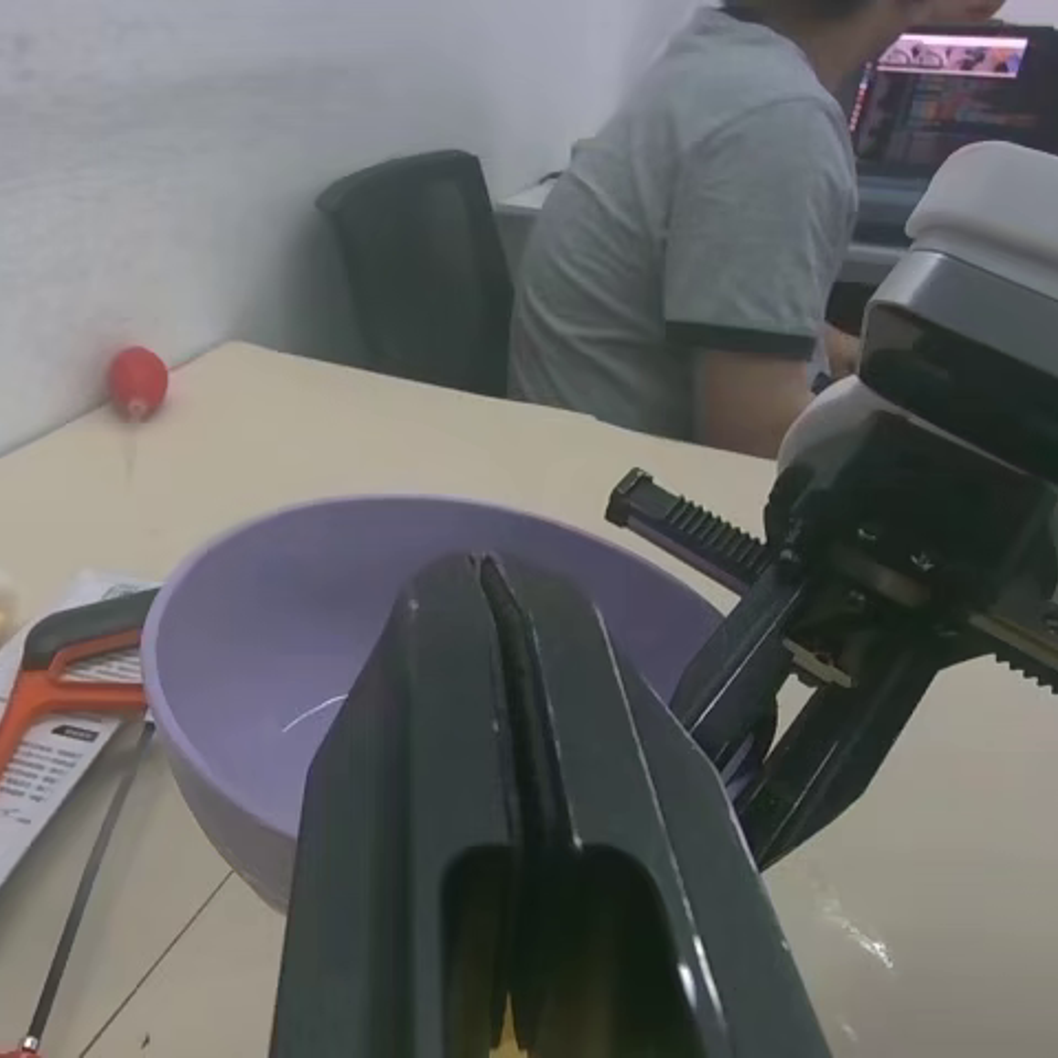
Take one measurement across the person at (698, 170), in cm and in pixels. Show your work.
Real span ~ 25.9 cm
Edges: (606, 125), (850, 244)
Span in the image = sqrt((850 - 606)**2 + (244 - 125)**2) = 271 px
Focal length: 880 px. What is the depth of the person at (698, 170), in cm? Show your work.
Distance from the camera = focal length * real span / span in the image = 880 * 25.9 / 271 = 84.1 cm
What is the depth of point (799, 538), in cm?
16.1
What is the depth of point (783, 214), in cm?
76.7
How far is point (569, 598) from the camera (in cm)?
7.9
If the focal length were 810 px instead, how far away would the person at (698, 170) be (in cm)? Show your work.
Distance from the camera = focal length * real span / span in the image = 810 * 25.9 / 271 = 77.4 cm
